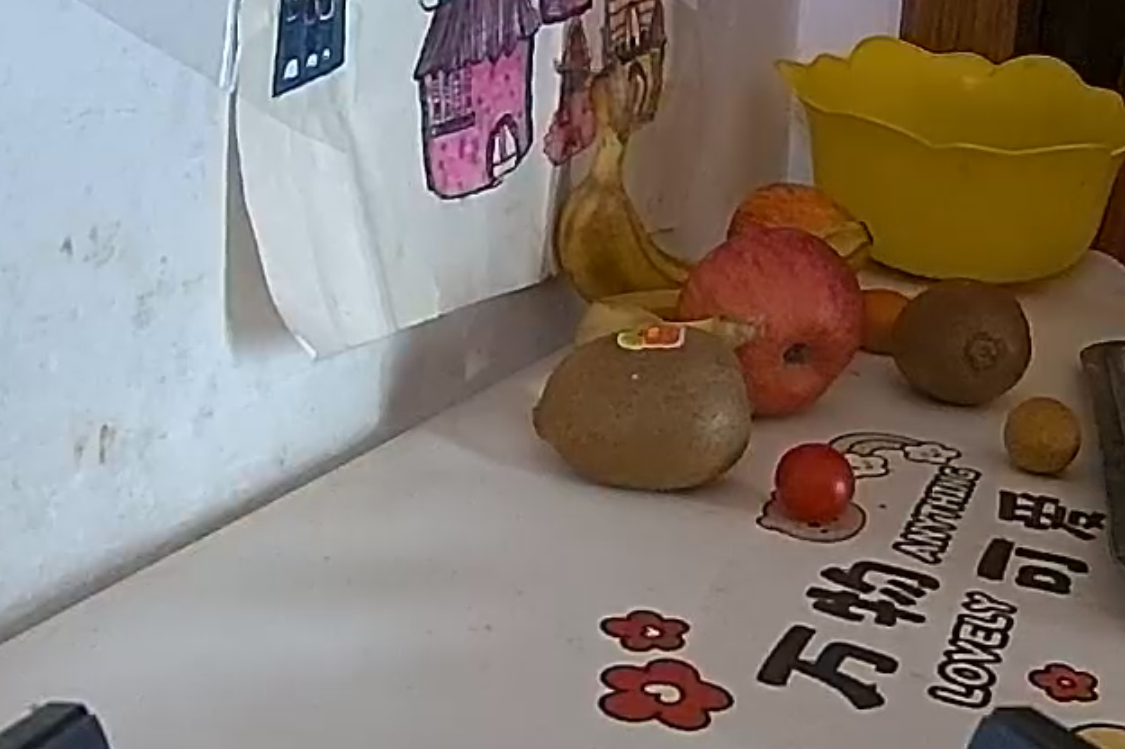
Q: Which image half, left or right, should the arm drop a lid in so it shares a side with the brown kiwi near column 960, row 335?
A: right
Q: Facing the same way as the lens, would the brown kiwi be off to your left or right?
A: right
